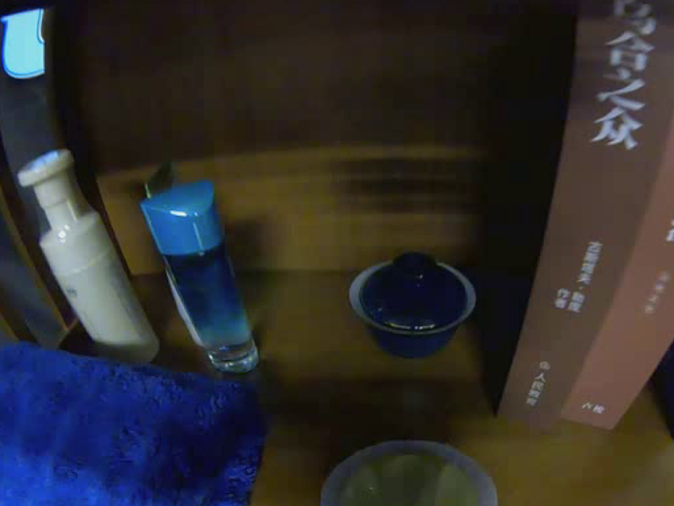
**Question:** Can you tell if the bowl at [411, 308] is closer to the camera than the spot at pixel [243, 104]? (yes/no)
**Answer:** Yes

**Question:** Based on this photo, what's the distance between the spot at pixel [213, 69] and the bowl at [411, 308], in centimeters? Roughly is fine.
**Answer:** 24 centimeters

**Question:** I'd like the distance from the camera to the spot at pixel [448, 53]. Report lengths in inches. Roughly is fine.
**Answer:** 10 inches

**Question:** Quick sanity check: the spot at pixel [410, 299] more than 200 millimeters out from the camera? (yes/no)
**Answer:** Yes

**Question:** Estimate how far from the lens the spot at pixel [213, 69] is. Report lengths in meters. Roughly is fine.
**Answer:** 0.28 meters

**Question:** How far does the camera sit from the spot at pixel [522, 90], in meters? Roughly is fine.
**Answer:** 0.25 meters

